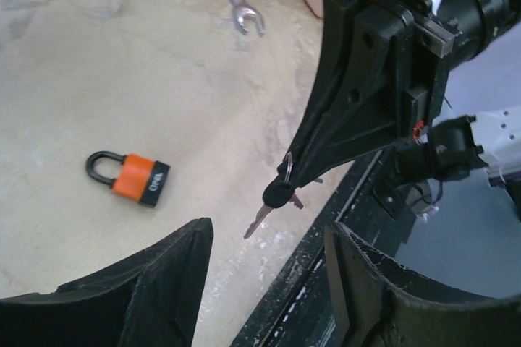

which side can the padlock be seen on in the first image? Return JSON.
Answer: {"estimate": "left"}
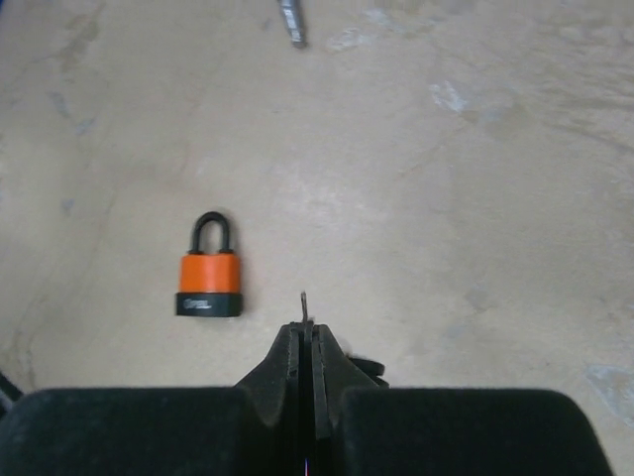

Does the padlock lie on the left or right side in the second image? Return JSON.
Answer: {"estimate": "left"}
